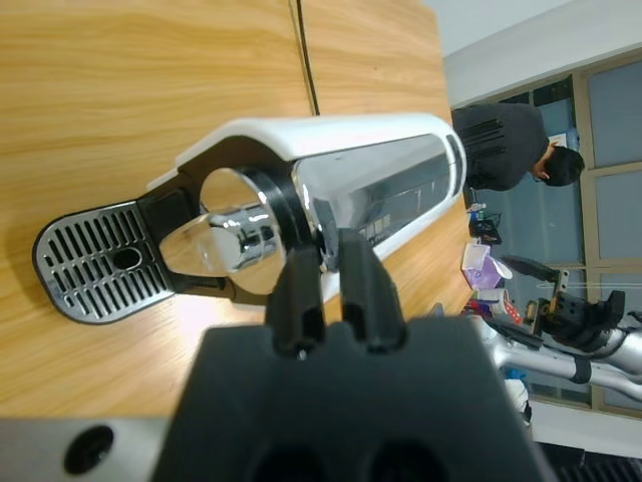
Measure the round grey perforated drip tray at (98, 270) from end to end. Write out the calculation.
Actual size ≈ 8.3 cm
Opposite edges: (76, 214), (121, 318)
Size in the image = √((121 - 76)² + (318 - 214)²) = 113 px
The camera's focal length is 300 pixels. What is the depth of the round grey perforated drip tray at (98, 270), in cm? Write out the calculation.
Distance from the camera = focal length · actual size / size in the image = 300 · 8.3 / 113 = 22.0 cm
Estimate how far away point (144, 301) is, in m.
0.244
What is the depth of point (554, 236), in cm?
236.9
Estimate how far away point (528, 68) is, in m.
1.681
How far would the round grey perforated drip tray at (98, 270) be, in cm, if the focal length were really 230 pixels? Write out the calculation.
Distance from the camera = focal length · actual size / size in the image = 230 · 8.3 / 113 = 16.9 cm
